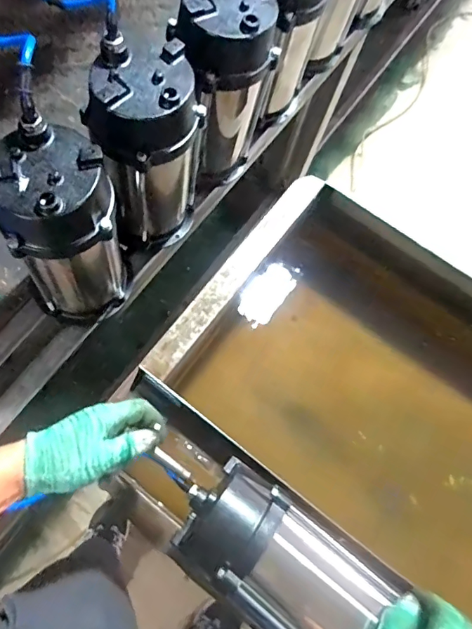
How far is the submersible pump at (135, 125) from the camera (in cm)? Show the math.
Opposite edges: (167, 40), (139, 244)
Real size ≈ 27.0 cm
Apparent size = sqrt((167 - 139)^2 + (244 - 40)^2) = 206 px
Focal length ≈ 450 px
Distance = focal length * real size / apparent size = 450 * 27.0 / 206 = 59.0 cm
